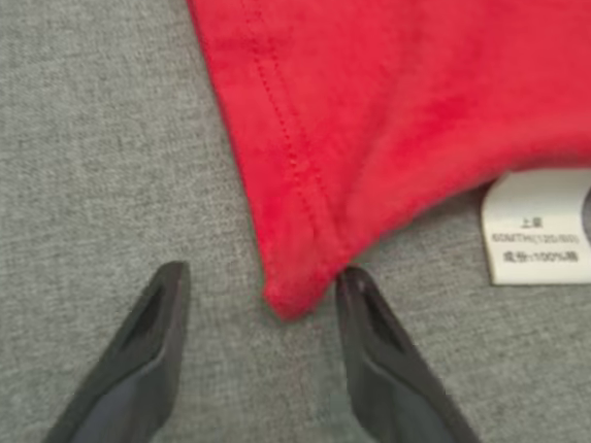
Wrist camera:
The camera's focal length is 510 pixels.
depth of the care label at column 537, row 229
Options: 23.0 cm | 12.0 cm
12.0 cm
Depth estimate for the point at column 65, row 345, please.
Options: 9.3 cm | 19.4 cm
9.3 cm
depth of the point at column 35, row 359
Options: 4.5 cm | 13.0 cm | 6.4 cm | 9.1 cm
9.1 cm
Checking: how far is the point at column 495, row 22 from my camera right now?
Options: 3.6 cm | 14.7 cm | 1.8 cm | 7.3 cm
14.7 cm
Along the viewing direction, how far away is the point at column 136, row 232?
Options: 10.5 cm | 17.5 cm
10.5 cm
What is the distance between the camera and the point at column 557, row 222?
Options: 3.3 cm | 12.2 cm | 23.4 cm | 6.3 cm
12.2 cm
Compute the norm of the vector from the care label at column 537, row 229 to the point at column 252, row 184.
Options: 9.5 cm | 13.8 cm | 4.5 cm | 6.6 cm
6.6 cm
How far do you reckon the point at column 136, row 232 is from the point at column 35, row 359?
Options: 3.2 cm | 6.2 cm
3.2 cm
